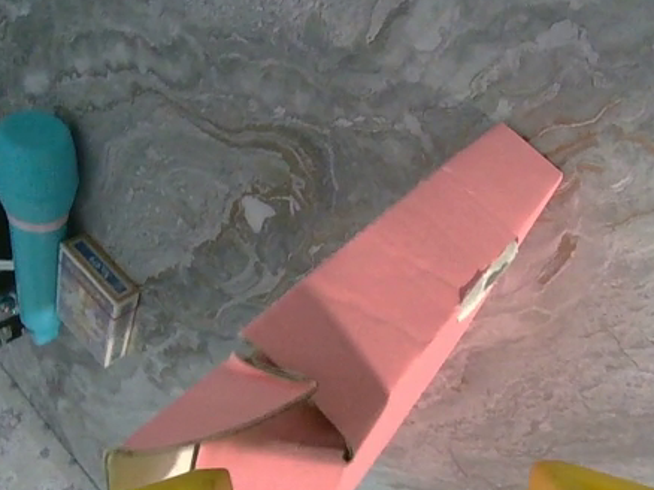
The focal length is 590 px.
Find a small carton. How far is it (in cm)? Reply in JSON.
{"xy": [97, 299], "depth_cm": 39.0}
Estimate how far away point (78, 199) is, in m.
0.38
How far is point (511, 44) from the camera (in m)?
0.18
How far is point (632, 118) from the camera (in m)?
0.17
